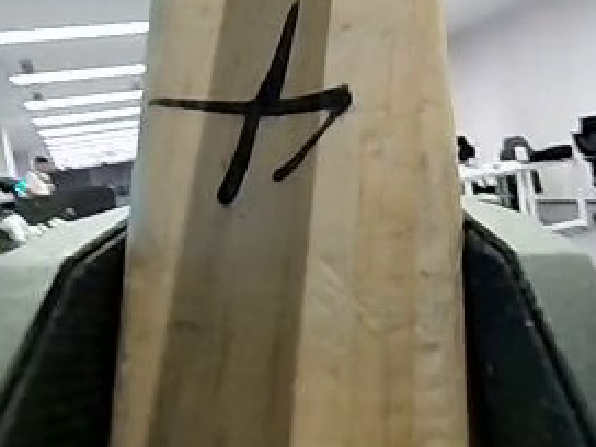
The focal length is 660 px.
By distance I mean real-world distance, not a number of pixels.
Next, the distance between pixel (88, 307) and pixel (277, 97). Roughly 34 millimetres.
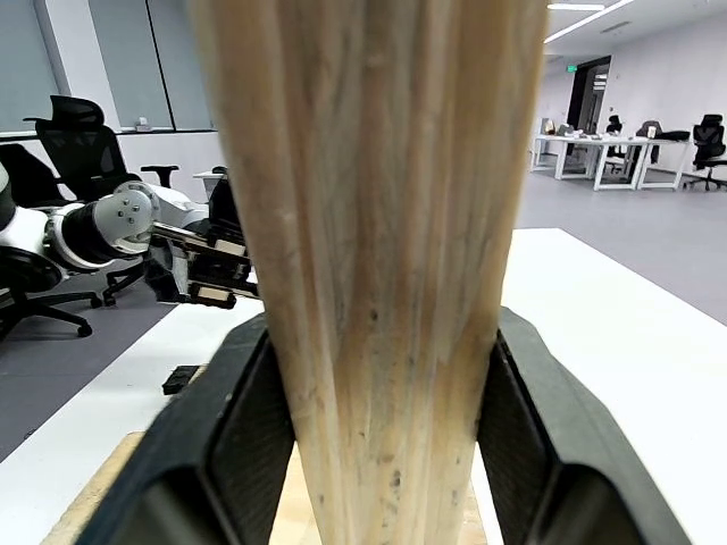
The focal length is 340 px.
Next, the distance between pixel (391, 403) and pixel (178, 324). Roughly 477 millimetres.
